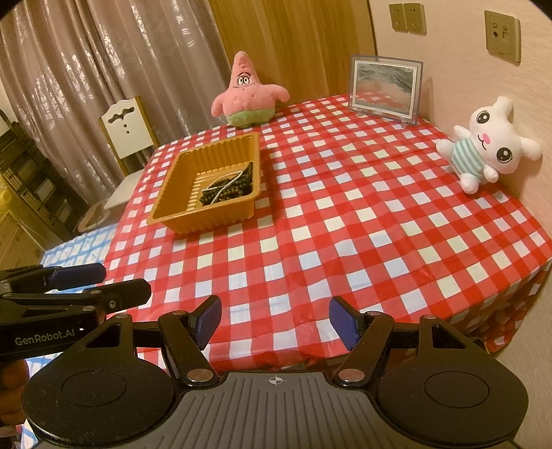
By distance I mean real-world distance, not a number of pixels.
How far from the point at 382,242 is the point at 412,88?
17.40 inches

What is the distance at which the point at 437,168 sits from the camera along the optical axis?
42.6 centimetres

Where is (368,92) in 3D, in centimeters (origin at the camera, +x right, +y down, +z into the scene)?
(25.6, -40.2, 59.9)

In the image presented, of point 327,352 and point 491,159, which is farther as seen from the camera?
point 491,159

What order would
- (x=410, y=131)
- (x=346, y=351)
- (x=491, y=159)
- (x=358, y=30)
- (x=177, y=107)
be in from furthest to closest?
(x=177, y=107) → (x=358, y=30) → (x=410, y=131) → (x=491, y=159) → (x=346, y=351)

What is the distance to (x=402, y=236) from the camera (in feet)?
1.133

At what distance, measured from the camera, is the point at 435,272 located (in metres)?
0.292

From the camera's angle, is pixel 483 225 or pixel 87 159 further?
pixel 87 159

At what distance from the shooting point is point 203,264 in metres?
0.409

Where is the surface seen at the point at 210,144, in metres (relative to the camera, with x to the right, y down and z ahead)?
(-0.159, -0.230, 0.592)

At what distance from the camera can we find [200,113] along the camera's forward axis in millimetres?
1570

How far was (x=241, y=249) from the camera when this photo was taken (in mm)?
414

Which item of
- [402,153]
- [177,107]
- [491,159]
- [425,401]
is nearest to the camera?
[425,401]

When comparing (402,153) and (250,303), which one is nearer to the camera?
(250,303)

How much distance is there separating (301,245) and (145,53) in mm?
1669

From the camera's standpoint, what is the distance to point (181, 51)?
48.96 inches

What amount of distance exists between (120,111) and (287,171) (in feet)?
4.986

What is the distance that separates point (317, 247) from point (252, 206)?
5.30 inches

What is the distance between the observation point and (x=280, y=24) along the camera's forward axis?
0.602 m

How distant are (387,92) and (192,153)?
0.532m

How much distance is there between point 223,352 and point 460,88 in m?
0.670

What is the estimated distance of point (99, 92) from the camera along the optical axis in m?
1.250

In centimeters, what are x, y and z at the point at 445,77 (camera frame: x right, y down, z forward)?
(39.7, -37.5, 41.5)
